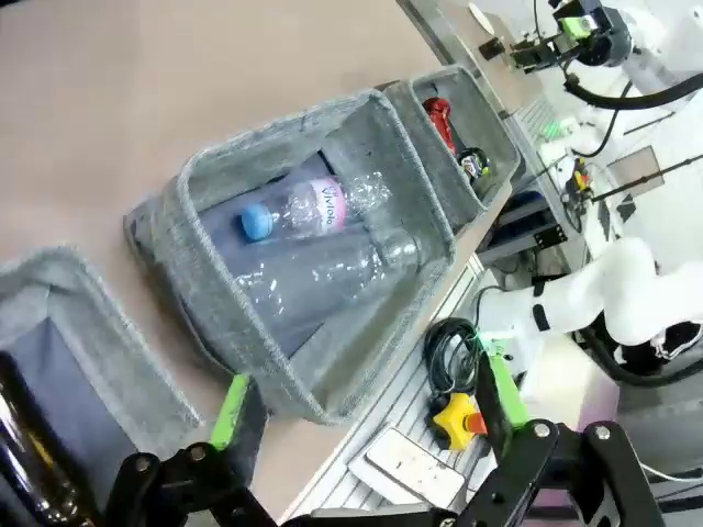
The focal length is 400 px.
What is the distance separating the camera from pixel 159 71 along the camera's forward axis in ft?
1.348

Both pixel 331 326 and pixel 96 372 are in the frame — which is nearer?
pixel 96 372

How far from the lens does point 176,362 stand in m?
0.332

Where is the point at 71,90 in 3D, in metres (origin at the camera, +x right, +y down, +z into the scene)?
(-0.318, -0.203, 0.340)

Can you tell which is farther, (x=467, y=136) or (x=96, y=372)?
(x=467, y=136)

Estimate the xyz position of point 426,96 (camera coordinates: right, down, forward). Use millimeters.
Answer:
(132, -308, 656)

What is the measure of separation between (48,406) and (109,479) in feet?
0.257

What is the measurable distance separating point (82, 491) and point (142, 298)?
0.184 metres

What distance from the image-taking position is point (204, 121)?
42.6cm

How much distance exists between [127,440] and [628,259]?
664 millimetres

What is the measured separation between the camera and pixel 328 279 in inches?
17.37

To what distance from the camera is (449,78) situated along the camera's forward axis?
656 mm

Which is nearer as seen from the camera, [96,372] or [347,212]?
[96,372]

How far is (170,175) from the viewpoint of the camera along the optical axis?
383mm

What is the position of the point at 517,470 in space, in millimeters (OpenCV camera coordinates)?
(39, 47, 80)

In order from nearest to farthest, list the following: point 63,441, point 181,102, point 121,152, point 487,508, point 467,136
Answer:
point 487,508 < point 63,441 < point 121,152 < point 181,102 < point 467,136

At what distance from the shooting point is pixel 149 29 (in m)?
0.419

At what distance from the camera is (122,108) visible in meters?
0.371

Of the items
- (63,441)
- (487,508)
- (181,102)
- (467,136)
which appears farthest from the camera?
(467,136)

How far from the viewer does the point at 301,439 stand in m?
0.371

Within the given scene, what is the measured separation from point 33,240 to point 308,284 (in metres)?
0.287

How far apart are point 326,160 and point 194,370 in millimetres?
289

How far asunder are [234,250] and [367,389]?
18.7 centimetres
